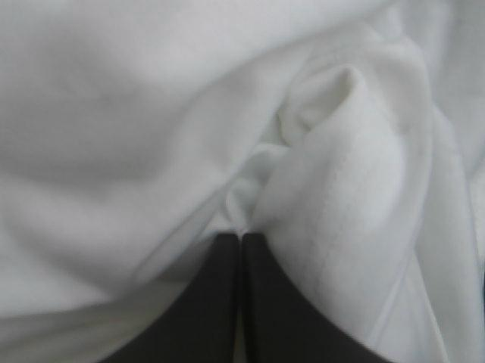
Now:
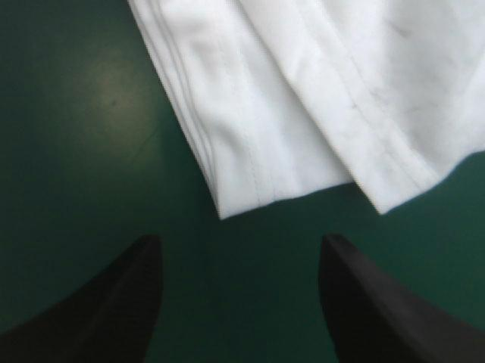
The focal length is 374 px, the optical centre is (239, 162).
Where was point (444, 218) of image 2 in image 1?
out of view
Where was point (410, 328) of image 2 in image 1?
on the gripper
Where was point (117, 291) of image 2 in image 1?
on the gripper
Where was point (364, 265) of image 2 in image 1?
on the gripper
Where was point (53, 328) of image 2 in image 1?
on the gripper
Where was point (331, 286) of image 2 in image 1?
on the gripper
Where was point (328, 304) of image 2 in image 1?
on the gripper
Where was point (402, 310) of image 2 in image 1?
on the gripper
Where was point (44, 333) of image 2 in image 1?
on the gripper
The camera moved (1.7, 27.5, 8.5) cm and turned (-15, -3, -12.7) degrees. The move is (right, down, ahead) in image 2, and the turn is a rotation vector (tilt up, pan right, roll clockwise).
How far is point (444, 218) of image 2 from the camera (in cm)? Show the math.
Match in image 1: out of view, so can't triangulate
Depth by eye ≈ 13.9 cm
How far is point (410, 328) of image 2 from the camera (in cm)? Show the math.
Match in image 1: it moves with the camera, so can't triangulate
Depth by eye ≈ 6.9 cm
